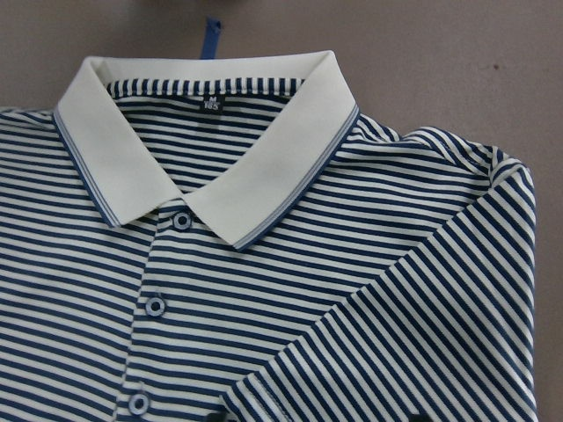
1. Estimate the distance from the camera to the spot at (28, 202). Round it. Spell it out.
twenty-five centimetres
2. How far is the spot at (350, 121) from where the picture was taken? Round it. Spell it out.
twenty-four centimetres
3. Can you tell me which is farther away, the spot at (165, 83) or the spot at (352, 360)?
the spot at (165, 83)
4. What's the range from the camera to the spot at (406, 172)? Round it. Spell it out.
twenty-four centimetres
